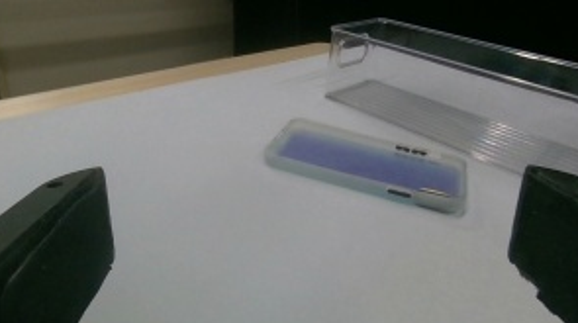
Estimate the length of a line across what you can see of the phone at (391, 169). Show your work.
Real span ≈ 14.9 cm
Endpoints: (272, 140), (466, 188)
Apparent span = sqrt((466 - 272)^2 + (188 - 140)^2) = 200 px
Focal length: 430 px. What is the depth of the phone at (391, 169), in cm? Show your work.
Depth = focal length * real span / apparent span = 430 * 14.9 / 200 = 32.0 cm
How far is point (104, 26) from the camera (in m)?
1.48
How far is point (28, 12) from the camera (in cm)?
128.4
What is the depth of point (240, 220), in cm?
25.4
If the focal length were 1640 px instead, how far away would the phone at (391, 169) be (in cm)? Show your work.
Depth = focal length * real span / apparent span = 1640 * 14.9 / 200 = 122.2 cm
